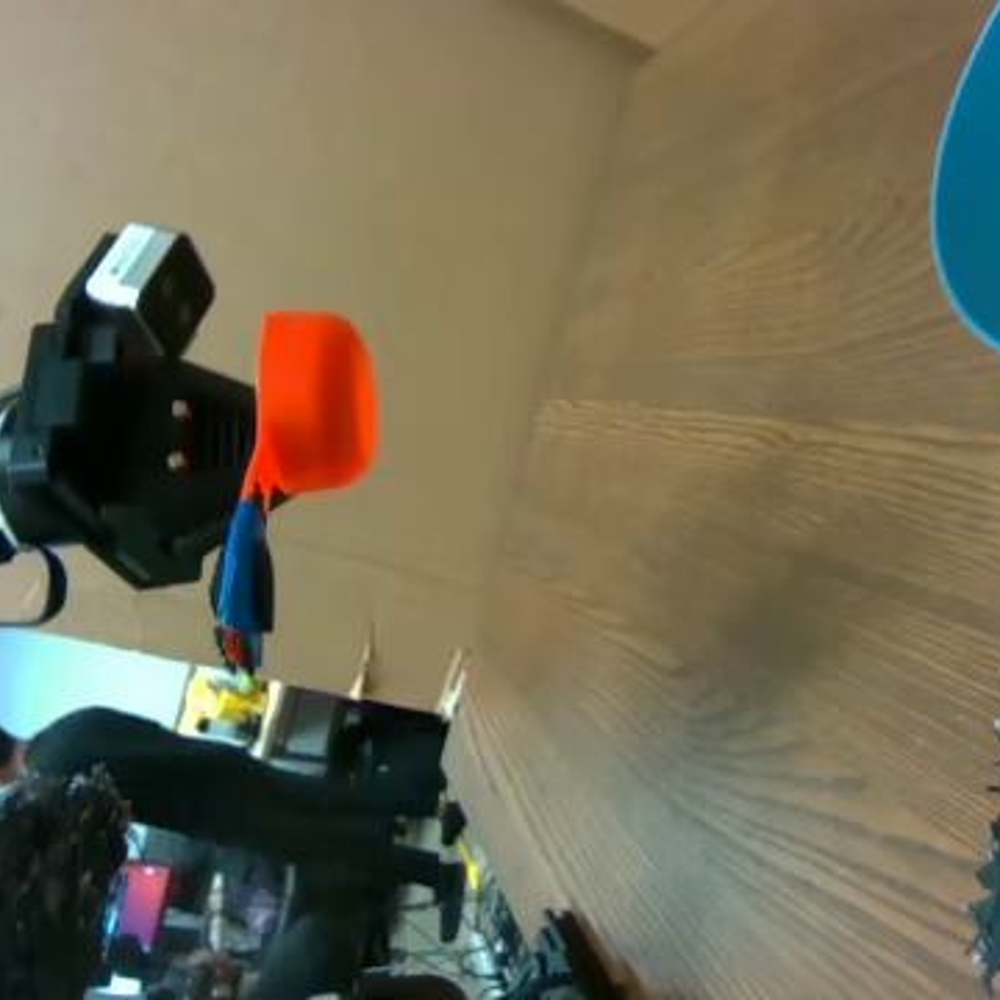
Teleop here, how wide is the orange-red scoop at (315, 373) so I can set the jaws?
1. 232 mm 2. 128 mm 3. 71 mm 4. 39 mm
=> 4.
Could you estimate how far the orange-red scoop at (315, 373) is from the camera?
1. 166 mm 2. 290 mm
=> 2.
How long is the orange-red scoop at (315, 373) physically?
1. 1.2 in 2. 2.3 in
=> 2.
